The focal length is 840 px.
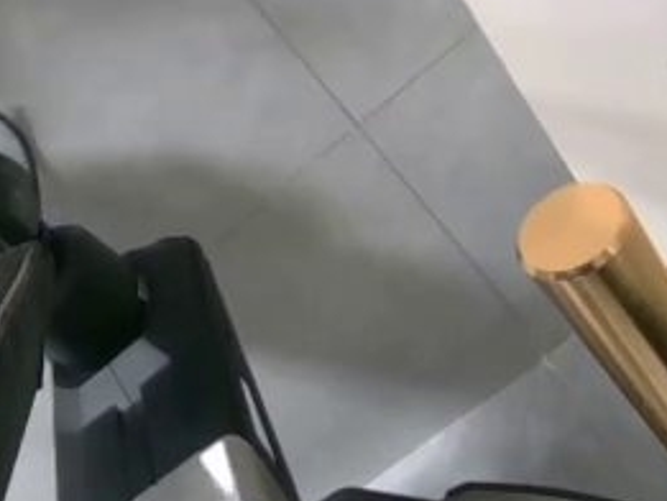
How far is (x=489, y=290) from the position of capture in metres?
0.844

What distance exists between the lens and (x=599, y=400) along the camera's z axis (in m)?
0.874

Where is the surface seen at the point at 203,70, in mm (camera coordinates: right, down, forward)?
(-100, -137, 649)

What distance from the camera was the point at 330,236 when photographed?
2.506ft

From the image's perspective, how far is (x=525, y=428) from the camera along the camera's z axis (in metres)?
0.911

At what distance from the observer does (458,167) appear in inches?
29.26

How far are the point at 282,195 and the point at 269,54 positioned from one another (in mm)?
127

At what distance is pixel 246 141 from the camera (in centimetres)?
68.6

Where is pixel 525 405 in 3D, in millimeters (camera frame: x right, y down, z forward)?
(211, 171, 924)

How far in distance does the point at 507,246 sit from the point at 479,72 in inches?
7.58

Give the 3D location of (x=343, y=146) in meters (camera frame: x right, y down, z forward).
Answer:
(0.008, -0.086, 0.706)

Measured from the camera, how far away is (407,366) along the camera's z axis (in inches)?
35.01

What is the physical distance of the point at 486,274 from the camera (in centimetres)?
83.1

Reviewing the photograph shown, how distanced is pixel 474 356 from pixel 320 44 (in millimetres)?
403

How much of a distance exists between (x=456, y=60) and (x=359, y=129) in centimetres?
9.4

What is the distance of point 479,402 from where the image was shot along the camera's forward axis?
946 mm
